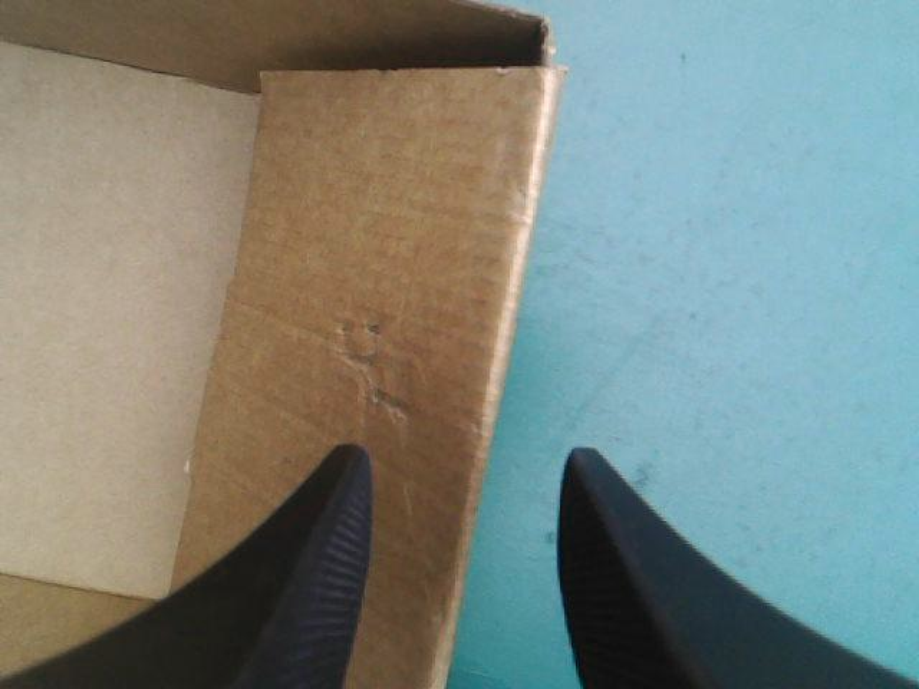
Prompt: Determine whether the teal-green cover at (717, 289) is positioned to the right of the gripper in the frame. Reply YES or NO.
Response: YES

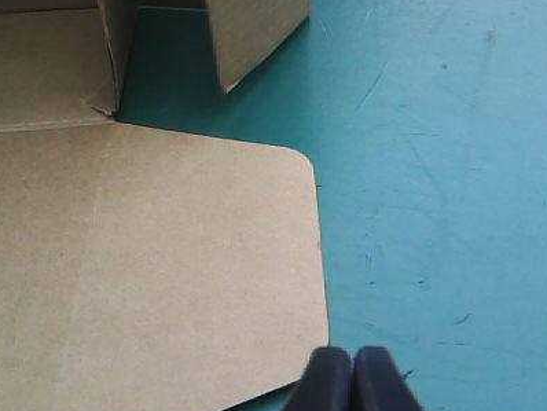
Prompt: Determine whether the lid at (112, 292) is positioned to the right of the gripper in the frame. Reply YES or NO.
Response: NO

